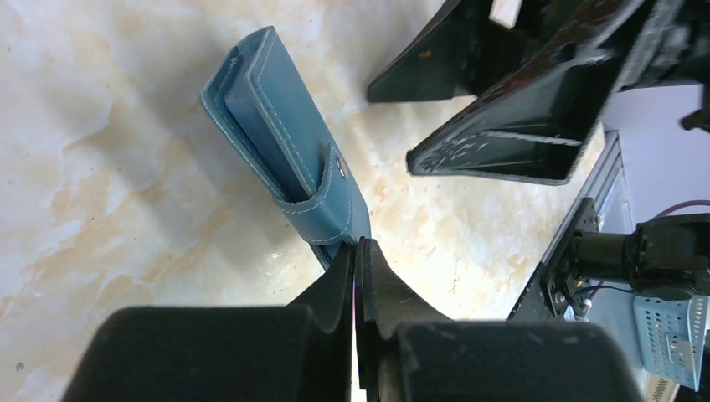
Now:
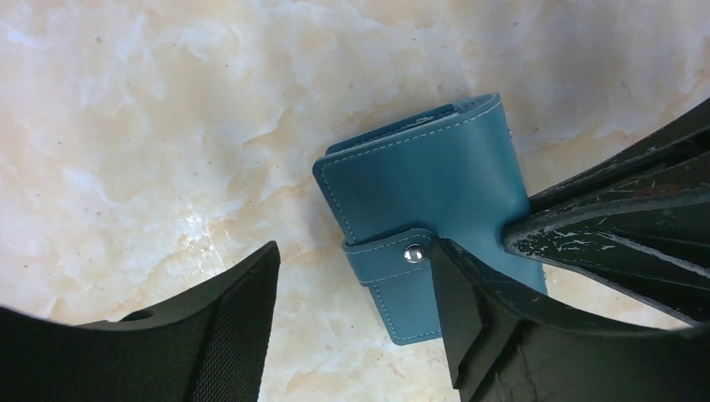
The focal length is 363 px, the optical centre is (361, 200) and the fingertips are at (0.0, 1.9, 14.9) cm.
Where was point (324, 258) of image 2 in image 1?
[201, 257]
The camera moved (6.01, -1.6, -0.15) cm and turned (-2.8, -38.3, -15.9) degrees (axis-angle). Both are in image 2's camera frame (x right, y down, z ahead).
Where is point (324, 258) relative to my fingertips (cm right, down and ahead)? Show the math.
In image 1: (201, 257)
Lens distortion: small
Corrected for the turn = (201, 257) rotated by (2.8, 38.3, 15.9) degrees = (446, 226)
Parallax in x = 446 - 324 = 122 px
Pixels from centre = 446 - 361 = 85 px
Depth = (focal length · move right - pixels from centre · move ahead) / parallax = (363 · 6.01 - 85 · (-0.15)) / 122 = (2181.63 - (-12.75)) / 122 = 2194.38 / 122 = 18.0 cm
Right of the camera = (x - centre x) · depth / focal length = (324 - 361) · 18.0 / 363 = -1.8 cm
Down from the camera = (y - centre y) · depth / focal length = (258 - 200) · 18.0 / 363 = 2.9 cm
Offset = (right, down, depth) - fingertips = (-1.8, 2.9, 18.0) - (0.0, 1.9, 14.9) = (-1.8, 1.0, 3.1) cm
Between the fingers? no
